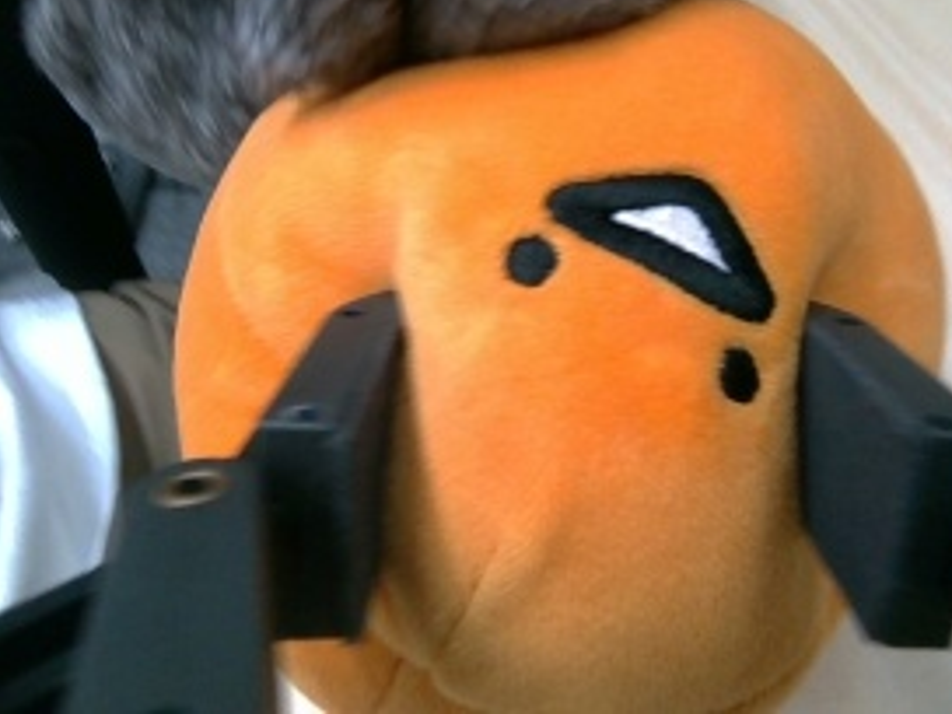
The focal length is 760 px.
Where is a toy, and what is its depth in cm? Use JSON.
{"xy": [621, 183], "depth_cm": 8.9}
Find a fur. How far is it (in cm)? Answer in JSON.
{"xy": [281, 22], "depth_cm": 10.3}
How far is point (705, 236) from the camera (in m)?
0.088
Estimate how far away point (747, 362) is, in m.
0.086
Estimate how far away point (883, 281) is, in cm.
10.9
